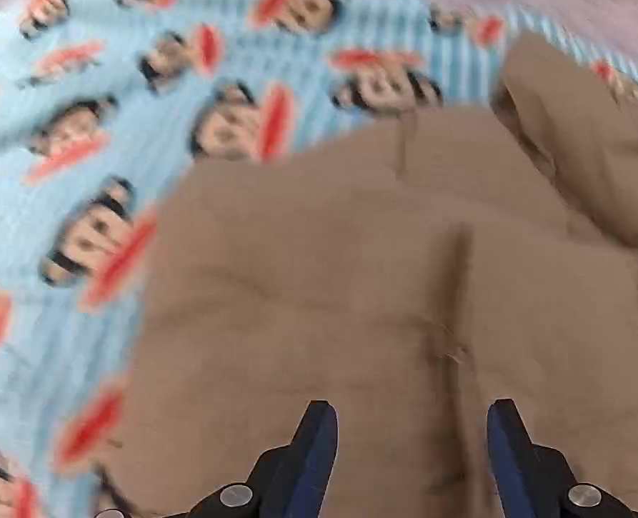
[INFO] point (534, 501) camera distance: 6.5 cm.
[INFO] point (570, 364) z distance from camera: 15.8 cm.
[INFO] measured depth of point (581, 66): 22.4 cm.
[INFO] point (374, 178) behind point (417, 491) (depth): 7.5 cm.
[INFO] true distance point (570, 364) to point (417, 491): 8.3 cm.
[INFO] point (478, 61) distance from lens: 30.6 cm.
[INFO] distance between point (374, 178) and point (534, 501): 17.7 cm.
